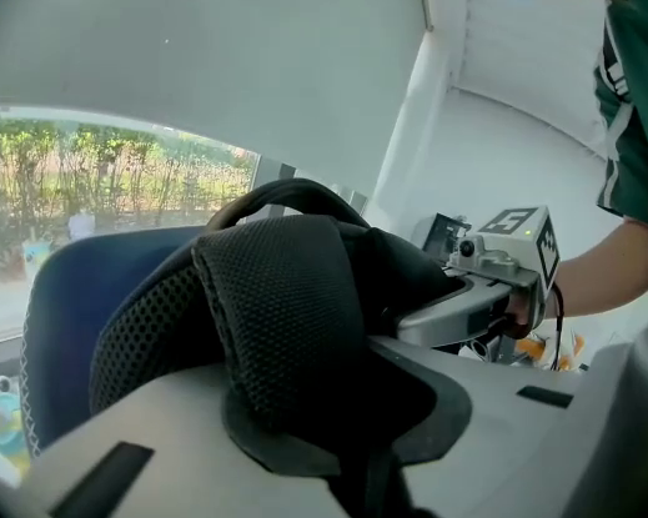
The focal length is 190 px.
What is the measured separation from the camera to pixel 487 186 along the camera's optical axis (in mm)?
1997

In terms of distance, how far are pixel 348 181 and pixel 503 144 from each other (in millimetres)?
2802

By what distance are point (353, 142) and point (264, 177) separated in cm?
58.1

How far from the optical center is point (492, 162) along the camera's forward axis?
73.85 inches

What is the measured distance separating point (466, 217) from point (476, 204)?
0.846 feet

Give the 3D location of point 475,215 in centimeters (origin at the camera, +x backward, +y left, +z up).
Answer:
(-217.9, -219.1, 60.8)

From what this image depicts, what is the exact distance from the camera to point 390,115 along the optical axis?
3.915 ft

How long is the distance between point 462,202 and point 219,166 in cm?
294.0

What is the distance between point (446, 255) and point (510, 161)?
1801 millimetres

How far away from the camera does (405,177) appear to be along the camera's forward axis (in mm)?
1490

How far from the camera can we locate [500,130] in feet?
5.512

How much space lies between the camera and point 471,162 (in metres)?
2.031

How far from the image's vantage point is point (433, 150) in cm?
224.3

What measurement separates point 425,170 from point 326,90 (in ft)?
8.024

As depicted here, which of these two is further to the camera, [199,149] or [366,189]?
[366,189]

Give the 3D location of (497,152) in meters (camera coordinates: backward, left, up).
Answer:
(-1.799, -2.506, 1.524)

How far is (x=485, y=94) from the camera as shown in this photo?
1.550 meters

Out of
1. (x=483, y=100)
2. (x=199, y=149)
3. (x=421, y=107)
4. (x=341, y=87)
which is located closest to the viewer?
(x=199, y=149)

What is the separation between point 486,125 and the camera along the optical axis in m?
1.765

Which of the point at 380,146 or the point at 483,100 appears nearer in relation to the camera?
the point at 380,146

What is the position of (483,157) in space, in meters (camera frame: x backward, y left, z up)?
(-1.923, -2.306, 1.454)

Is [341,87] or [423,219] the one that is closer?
[341,87]

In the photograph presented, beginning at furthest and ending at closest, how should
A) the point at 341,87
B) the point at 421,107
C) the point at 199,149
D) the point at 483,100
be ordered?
the point at 483,100 > the point at 421,107 > the point at 341,87 > the point at 199,149
